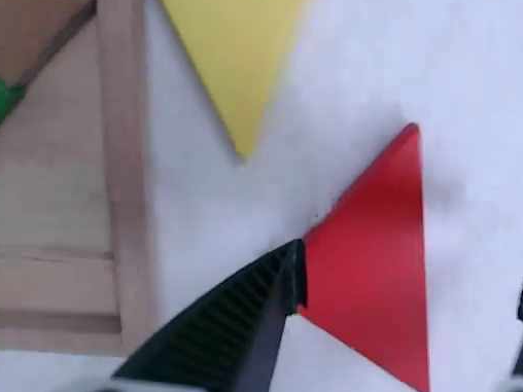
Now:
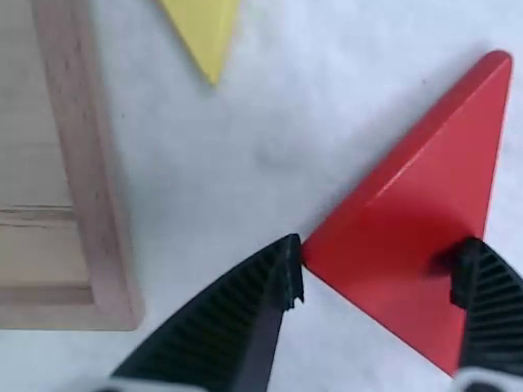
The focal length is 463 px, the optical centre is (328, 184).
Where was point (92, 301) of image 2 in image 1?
[119, 330]
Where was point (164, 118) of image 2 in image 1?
[198, 178]
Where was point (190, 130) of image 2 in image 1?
[219, 188]
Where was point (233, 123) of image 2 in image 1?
[255, 185]
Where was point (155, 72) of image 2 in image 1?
[195, 141]
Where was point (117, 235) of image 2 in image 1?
[149, 273]
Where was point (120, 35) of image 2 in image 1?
[169, 110]
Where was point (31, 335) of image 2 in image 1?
[55, 355]
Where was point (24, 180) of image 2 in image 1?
[69, 222]
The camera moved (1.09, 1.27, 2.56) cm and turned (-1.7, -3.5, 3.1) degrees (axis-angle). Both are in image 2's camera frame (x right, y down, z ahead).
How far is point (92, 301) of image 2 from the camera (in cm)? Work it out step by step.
Match in image 1: (119, 330)
Lens distortion: small
Corrected for the turn = (119, 330) rotated by (1.7, 3.5, -3.1) degrees = (161, 322)
Shift in x = 161 − 92 = 69 px
Pixels from centre = 161 − 328 = -167 px
Depth = (focal length × move right − pixels from centre × move ahead) / shift = (463 × 1.09 − (-167) × 2.56) / 69 = (504.67 − (-427.52)) / 69 = 932.19 / 69 = 13.5 cm
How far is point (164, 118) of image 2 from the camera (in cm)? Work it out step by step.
Match in image 1: (198, 178)
Lens distortion: small
Corrected for the turn = (198, 178) rotated by (1.7, 3.5, -3.1) degrees = (227, 171)
Shift in x = 227 − 164 = 63 px
Pixels from centre = 227 − 328 = -101 px
Depth = (focal length × move right − pixels from centre × move ahead) / shift = (463 × 1.09 − (-101) × 2.56) / 63 = (504.67 − (-258.56)) / 63 = 763.23 / 63 = 12.1 cm
